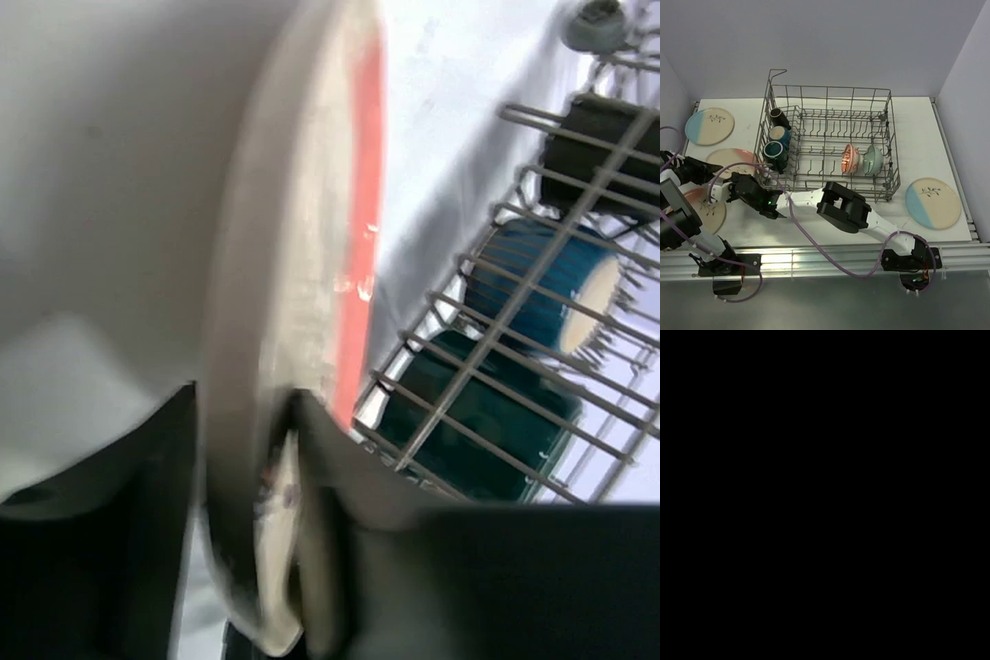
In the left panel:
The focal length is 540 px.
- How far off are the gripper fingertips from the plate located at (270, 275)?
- 2.1 in
